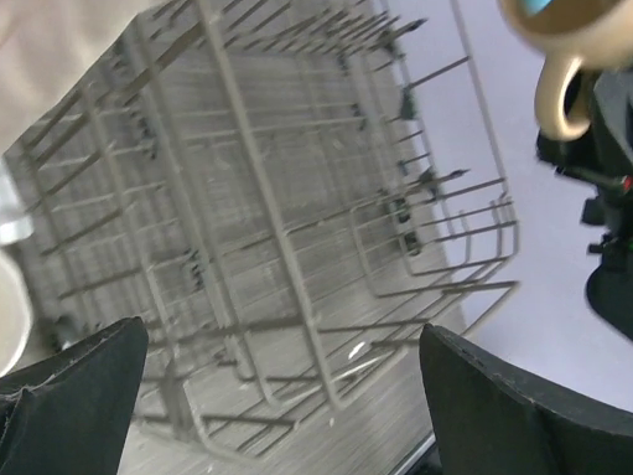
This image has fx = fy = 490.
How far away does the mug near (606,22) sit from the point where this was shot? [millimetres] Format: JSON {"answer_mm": 224}
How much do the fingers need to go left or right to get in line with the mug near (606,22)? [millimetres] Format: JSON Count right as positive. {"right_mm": 150}
